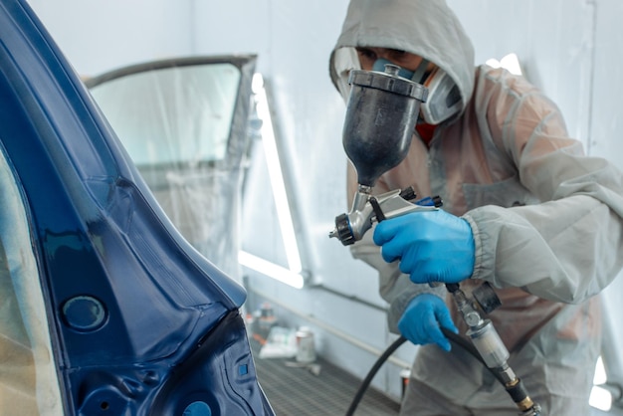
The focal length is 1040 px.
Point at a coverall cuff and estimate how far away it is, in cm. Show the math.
Location: (481, 250)
Edge pixels: (474, 213), (486, 279)
Size in the image = sqrt((486 - 474)**2 + (279 - 213)**2) = 67 px
Physical size ~ 8.2 cm
Depth = focal length * physical size / size in the image = 1040 * 8.2 / 67 = 127.3 cm
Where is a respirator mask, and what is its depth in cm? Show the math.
Location: (436, 91)
Edge pixels: (378, 59), (458, 111)
Size in the image = sqrt((458 - 378)**2 + (111 - 59)**2) = 95 px
Physical size ~ 13.9 cm
Depth = focal length * physical size / size in the image = 1040 * 13.9 / 95 = 152.2 cm
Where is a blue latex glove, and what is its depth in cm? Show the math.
Location: (428, 246)
Edge pixels: (374, 232), (474, 257)
Size in the image = sqrt((474 - 374)**2 + (257 - 232)**2) = 103 px
Physical size ~ 12.5 cm
Depth = focal length * physical size / size in the image = 1040 * 12.5 / 103 = 126.2 cm
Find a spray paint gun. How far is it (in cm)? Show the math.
Location: (379, 147)
Edge pixels: (359, 239), (389, 64)
Size in the image = sqrt((389 - 359)**2 + (239 - 64)**2) = 178 px
Physical size ~ 22.0 cm
Depth = focal length * physical size / size in the image = 1040 * 22.0 / 178 = 128.5 cm
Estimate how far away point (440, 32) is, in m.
1.511
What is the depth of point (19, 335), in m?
0.991
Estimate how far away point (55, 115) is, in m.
0.989
